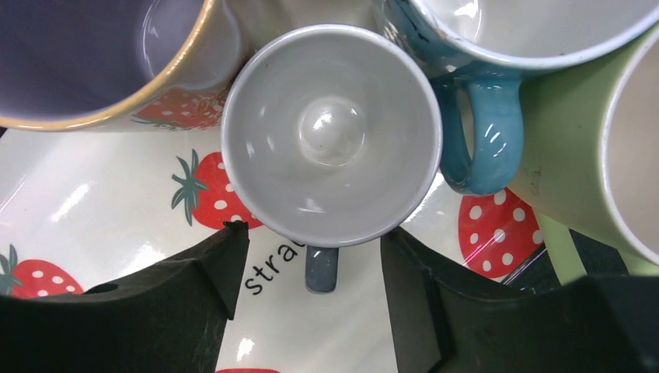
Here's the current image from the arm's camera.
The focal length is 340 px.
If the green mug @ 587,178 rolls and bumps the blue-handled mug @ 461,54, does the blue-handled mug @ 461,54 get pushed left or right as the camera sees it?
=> Left.
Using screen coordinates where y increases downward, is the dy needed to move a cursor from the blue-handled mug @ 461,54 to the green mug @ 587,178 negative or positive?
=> Positive.
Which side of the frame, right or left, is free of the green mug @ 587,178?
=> Left.
